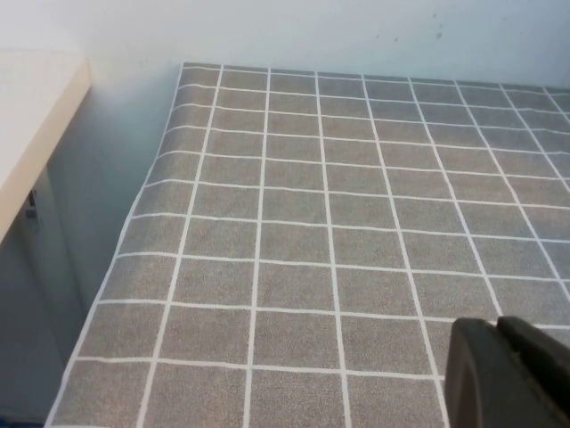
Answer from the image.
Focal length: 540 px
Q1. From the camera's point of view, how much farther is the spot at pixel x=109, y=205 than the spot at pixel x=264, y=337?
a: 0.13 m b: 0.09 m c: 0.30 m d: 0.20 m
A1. c

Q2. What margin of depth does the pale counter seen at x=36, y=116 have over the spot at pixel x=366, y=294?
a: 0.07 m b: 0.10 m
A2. b

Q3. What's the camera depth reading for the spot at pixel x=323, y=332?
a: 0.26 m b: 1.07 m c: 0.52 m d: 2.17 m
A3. a

